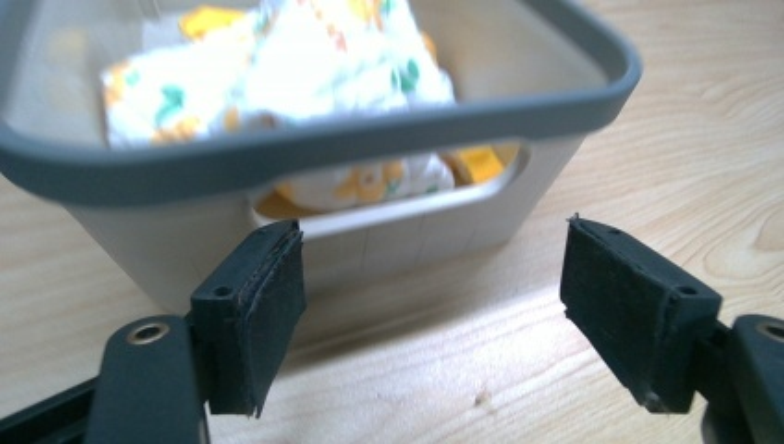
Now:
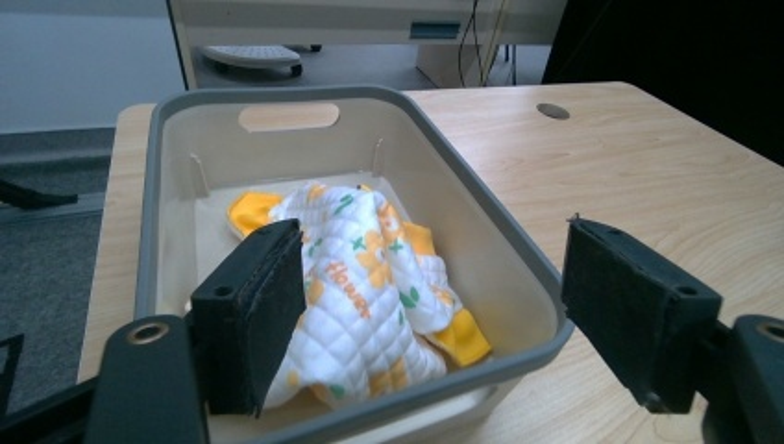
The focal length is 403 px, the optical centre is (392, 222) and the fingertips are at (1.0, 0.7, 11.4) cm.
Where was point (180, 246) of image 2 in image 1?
[118, 61]
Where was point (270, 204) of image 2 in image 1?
[234, 16]
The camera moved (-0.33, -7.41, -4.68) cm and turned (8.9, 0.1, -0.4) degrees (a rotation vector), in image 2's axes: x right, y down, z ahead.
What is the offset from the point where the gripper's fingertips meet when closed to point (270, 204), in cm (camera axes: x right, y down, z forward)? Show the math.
Match in image 1: (234, 16)
Lens distortion: small
Corrected for the turn = (234, 16) rotated by (-8.9, -0.1, 0.4) degrees = (244, 89)
Disparity in y = 89 − 204 = -115 px
Pixels from centre = 89 − 222 = -133 px
Depth = (focal length × move down − pixels from centre × move ahead) / disparity = (403 × (-7.41) − (-133) × (-4.68)) / (-115) = (-2986.23 − 622.44) / (-115) = -3608.67 / (-115) = 31.4 cm
Right of the camera = (x − centre x) × depth / focal length = (270 − 392) × 31.4 / 403 = -9.5 cm
Down from the camera = (y − centre y) × depth / focal length = (204 − 222) × 31.4 / 403 = -1.4 cm
From the fingertips = (right, down, depth) − fingertips = (-9.5, -1.4, 31.4) − (1.0, 0.7, 11.4) = (-10.5, -2.1, 20.0) cm
Between the fingers? no
